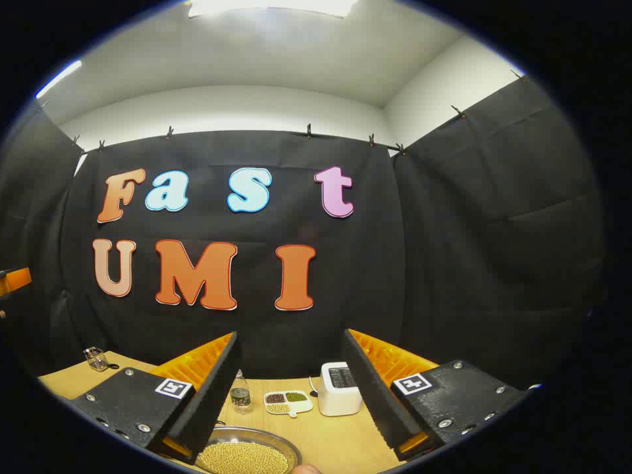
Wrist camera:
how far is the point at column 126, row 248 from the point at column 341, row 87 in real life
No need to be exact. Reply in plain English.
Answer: The real-world distance between the point at column 341, row 87 and the point at column 126, row 248 is approximately 3.07 m.
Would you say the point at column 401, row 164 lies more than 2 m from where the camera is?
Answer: No
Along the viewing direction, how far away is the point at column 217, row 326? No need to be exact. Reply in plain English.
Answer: Seen from the camera, the point at column 217, row 326 lies at a depth of 0.75 m.
